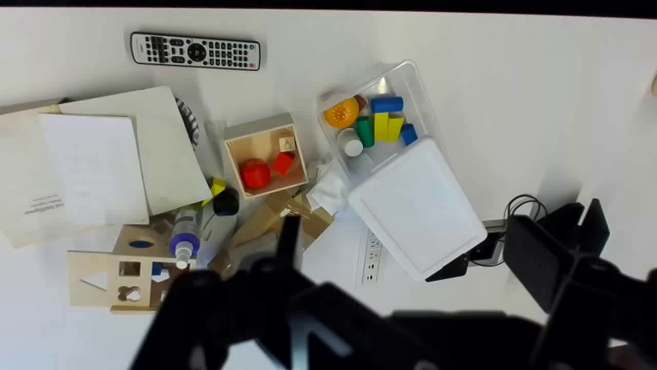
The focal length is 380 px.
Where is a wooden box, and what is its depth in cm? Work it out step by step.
Position in the image: (252, 139)
Endpoints: (256, 121), (274, 191)
Size in pixels = √((274 − 256)² + (191 − 121)²) = 72 px
Physical size ≈ 14.2 cm
Depth = focal length × physical size ÷ size in pixels = 380 × 14.2 ÷ 72 = 74.9 cm
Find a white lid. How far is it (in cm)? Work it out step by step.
Position in the image: (409, 202)
Endpoints: (379, 238), (458, 185)
Size in pixels = √((458 − 379)² + (238 − 185)²) = 95 px
Physical size ≈ 18.6 cm
Depth = focal length × physical size ÷ size in pixels = 380 × 18.6 ÷ 95 = 74.4 cm
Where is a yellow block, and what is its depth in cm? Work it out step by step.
Position in the image: (380, 116)
Endpoints: (381, 112), (381, 140)
Size in pixels = 140 − 112 = 28 px
Physical size ≈ 5.6 cm
Depth = focal length × physical size ÷ size in pixels = 380 × 5.6 ÷ 28 = 76.0 cm
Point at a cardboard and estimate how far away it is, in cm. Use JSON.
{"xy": [286, 202], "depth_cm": 79.9}
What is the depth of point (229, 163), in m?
0.77
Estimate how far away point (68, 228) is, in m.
0.68
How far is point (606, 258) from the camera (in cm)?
120.6
